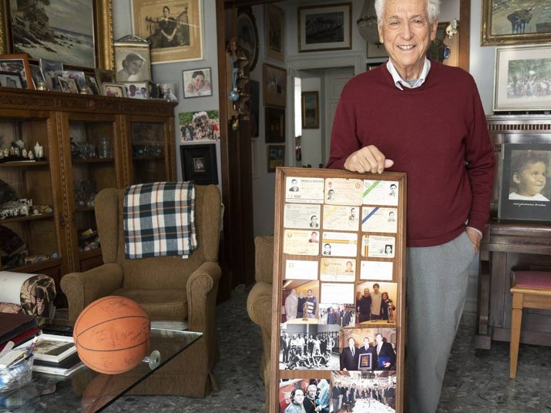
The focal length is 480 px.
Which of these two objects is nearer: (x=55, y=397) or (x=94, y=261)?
(x=55, y=397)

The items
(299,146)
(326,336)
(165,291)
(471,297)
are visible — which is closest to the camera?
(326,336)

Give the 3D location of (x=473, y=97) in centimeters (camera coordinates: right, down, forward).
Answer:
(65, -36, 152)

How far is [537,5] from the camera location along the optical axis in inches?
112

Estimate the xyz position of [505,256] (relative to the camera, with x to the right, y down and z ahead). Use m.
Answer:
(1.42, 0.31, 2.84)

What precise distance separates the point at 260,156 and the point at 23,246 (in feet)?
7.50

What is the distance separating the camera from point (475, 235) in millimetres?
1583

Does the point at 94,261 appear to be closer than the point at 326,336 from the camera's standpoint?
No

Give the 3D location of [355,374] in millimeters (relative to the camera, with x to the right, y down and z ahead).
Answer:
(250, 523, 1472)

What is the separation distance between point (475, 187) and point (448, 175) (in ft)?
0.78

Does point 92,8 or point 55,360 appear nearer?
point 55,360

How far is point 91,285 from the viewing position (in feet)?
8.45

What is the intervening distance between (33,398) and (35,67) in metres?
2.55

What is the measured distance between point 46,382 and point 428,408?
1.27 metres

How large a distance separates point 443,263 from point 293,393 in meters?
0.63

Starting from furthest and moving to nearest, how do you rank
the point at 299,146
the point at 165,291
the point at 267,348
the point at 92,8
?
the point at 299,146 → the point at 92,8 → the point at 165,291 → the point at 267,348

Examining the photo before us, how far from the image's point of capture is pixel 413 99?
4.81 ft

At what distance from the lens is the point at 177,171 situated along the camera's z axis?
4273 millimetres

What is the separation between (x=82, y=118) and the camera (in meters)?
3.45

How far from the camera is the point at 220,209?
9.67 feet

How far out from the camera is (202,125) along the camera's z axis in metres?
4.09

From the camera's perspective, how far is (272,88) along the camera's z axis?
4.95 m

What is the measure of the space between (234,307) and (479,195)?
8.57 ft
